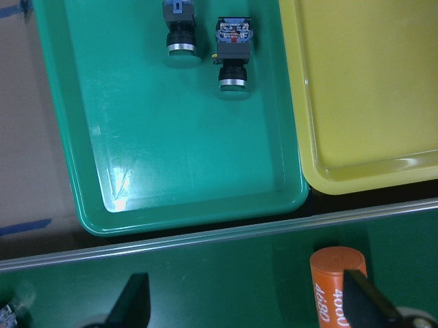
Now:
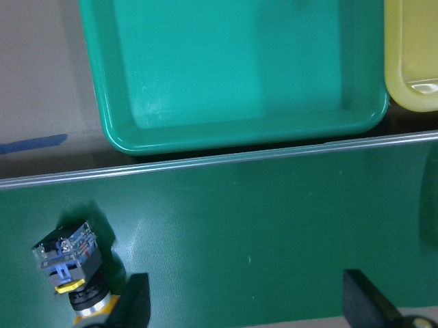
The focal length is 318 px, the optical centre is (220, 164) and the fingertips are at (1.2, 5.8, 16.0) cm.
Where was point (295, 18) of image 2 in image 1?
[232, 120]
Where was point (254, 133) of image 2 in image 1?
[201, 215]
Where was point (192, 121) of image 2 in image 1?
[153, 204]
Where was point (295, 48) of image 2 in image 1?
[234, 143]
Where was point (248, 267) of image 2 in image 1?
out of view
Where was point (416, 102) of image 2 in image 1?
[328, 187]
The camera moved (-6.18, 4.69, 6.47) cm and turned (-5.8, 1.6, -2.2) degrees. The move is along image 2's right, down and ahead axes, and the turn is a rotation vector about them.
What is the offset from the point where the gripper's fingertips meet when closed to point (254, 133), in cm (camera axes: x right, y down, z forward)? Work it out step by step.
In image 1: (201, 215)
Lens distortion: small
With the camera's turn undone = (201, 215) rotated by (5.8, -1.6, 2.2) degrees = (191, 182)
Parallax in x = 191 - 254 = -63 px
Pixels from centre = 191 - 220 = -29 px
Depth = (focal length * move right - pixels from centre * move ahead) / parallax = (318 * (-6.18) - (-29) * 6.47) / (-63) = (-1965.24 - (-187.63)) / (-63) = -1777.61 / (-63) = 28.2 cm
Right of the camera = (x - centre x) * depth / focal length = (254 - 220) * 28.2 / 318 = 3.0 cm
Down from the camera = (y - centre y) * depth / focal length = (133 - 164) * 28.2 / 318 = -2.7 cm
From the fingertips = (right, down, depth) - fingertips = (3.0, -2.7, 28.2) - (1.2, 5.8, 16.0) = (1.8, -8.5, 12.2) cm
Between the fingers? no
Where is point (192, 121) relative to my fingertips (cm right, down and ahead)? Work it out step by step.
In image 1: (153, 204)
Lens distortion: small
With the camera's turn undone = (153, 204) rotated by (5.8, -1.6, 2.2) degrees = (143, 169)
Parallax in x = 143 - 192 = -49 px
Pixels from centre = 143 - 220 = -77 px
Depth = (focal length * move right - pixels from centre * move ahead) / parallax = (318 * (-6.18) - (-77) * 6.47) / (-49) = (-1965.24 - (-498.19)) / (-49) = -1467.05 / (-49) = 29.9 cm
Right of the camera = (x - centre x) * depth / focal length = (192 - 220) * 29.9 / 318 = -2.6 cm
Down from the camera = (y - centre y) * depth / focal length = (121 - 164) * 29.9 / 318 = -4.0 cm
From the fingertips = (right, down, depth) - fingertips = (-2.6, -4.0, 29.9) - (1.2, 5.8, 16.0) = (-3.8, -9.8, 13.9) cm
Between the fingers? no
